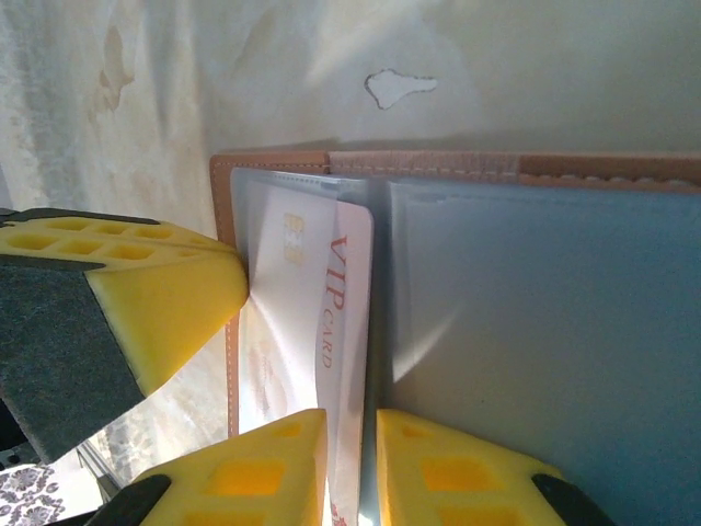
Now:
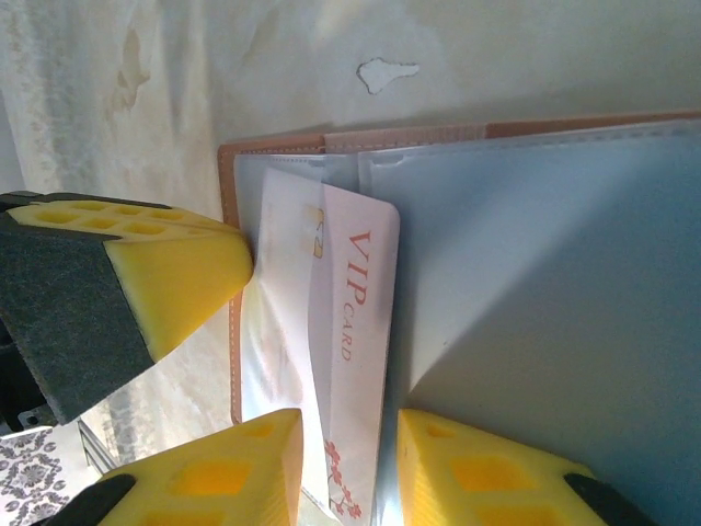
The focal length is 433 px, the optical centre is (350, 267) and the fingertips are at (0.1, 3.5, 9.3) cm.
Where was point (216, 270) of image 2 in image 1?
[209, 294]
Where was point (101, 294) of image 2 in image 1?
[84, 327]
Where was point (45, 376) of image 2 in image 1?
[25, 415]
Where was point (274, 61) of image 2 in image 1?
[270, 68]
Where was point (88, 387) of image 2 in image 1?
[73, 424]
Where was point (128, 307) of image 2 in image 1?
[115, 340]
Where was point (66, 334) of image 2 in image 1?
[47, 371]
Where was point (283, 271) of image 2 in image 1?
[284, 293]
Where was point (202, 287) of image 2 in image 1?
[197, 311]
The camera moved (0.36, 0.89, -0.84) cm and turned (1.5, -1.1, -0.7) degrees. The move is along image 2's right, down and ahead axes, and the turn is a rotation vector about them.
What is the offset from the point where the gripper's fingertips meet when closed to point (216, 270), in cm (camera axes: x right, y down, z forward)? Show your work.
Same point in image 1: (209, 294)
Lens distortion: small
Corrected for the turn = (209, 294) rotated by (-1.5, 1.1, 0.7) degrees = (217, 304)
Parallax in y = 304 - 270 = 34 px
Pixels from centre = 304 - 267 = 37 px
Depth = (focal length * move down - pixels from centre * move ahead) / parallax = (433 * 0.89 - 37 * (-0.84)) / 34 = (385.37 - (-31.08)) / 34 = 416.45 / 34 = 12.2 cm
Right of the camera = (x - centre x) * depth / focal length = (216 - 350) * 12.2 / 433 = -3.8 cm
Down from the camera = (y - centre y) * depth / focal length = (270 - 267) * 12.2 / 433 = 0.1 cm
Offset = (right, down, depth) - fingertips = (-3.8, 0.1, 12.2) - (0.1, 3.5, 9.3) = (-3.9, -3.4, 2.9) cm
Between the fingers? no
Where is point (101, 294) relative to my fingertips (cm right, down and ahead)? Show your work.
Same point in image 1: (84, 327)
Lens distortion: small
Corrected for the turn = (84, 327) rotated by (-1.5, 1.1, 0.7) degrees = (94, 335)
Parallax in y = 335 - 294 = 41 px
Pixels from centre = 335 - 267 = 68 px
Depth = (focal length * move down - pixels from centre * move ahead) / parallax = (433 * 0.89 - 68 * (-0.84)) / 41 = (385.37 - (-57.12)) / 41 = 442.49 / 41 = 10.8 cm
Right of the camera = (x - centre x) * depth / focal length = (101 - 350) * 10.8 / 433 = -6.2 cm
Down from the camera = (y - centre y) * depth / focal length = (294 - 267) * 10.8 / 433 = 0.7 cm
Offset = (right, down, depth) - fingertips = (-6.2, 0.7, 10.8) - (0.1, 3.5, 9.3) = (-6.3, -2.8, 1.5) cm
Between the fingers? no
